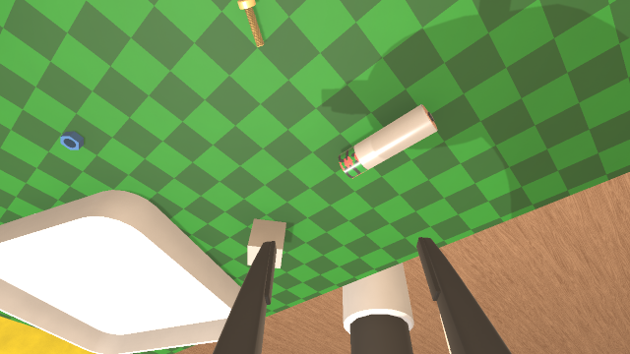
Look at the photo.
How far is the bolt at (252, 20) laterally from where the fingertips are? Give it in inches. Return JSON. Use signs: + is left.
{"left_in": 1.9}
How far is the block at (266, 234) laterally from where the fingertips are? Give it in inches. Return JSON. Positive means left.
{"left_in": 2.3}
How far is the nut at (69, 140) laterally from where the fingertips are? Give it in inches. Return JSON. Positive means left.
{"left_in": 8.1}
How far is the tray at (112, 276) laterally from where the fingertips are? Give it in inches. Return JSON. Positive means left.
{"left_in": 10.1}
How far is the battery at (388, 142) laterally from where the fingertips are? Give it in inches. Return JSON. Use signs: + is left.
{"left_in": -1.4}
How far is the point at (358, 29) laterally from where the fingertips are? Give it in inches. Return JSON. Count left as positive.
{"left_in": -0.5}
